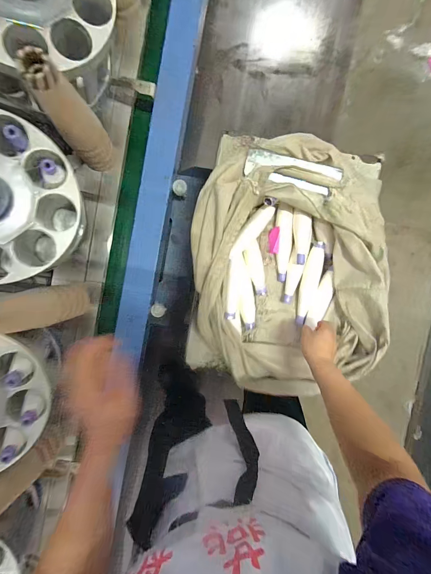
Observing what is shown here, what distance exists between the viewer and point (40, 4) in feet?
1.356

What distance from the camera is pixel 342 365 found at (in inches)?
27.79

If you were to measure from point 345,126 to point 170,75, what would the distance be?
752mm

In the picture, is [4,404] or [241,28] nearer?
[4,404]

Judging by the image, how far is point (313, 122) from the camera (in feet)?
4.019

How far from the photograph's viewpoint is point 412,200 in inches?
50.06

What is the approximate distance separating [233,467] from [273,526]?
0.179 meters

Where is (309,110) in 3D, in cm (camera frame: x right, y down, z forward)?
(39.9, -74.7, 121.5)

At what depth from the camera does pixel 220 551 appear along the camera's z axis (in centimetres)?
24.2

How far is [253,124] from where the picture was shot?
120.4 centimetres

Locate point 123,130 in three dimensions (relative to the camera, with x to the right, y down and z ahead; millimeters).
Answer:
(-335, -568, 1042)

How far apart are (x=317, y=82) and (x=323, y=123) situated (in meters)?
0.162

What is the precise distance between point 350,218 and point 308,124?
85.4 cm

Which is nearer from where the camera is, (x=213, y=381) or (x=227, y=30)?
(x=213, y=381)

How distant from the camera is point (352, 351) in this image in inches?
27.30

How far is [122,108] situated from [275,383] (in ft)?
3.418

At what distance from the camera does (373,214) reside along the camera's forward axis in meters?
0.620

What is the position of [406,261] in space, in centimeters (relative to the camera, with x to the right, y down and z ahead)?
(86.9, -11.4, 130.5)

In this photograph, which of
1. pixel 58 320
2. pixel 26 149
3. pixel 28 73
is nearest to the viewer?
pixel 28 73

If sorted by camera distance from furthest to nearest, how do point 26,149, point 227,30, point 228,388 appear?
point 227,30 → point 228,388 → point 26,149

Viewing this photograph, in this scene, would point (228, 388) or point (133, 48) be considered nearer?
point (228, 388)

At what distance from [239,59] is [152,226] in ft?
2.904

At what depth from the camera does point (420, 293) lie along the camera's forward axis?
1278mm
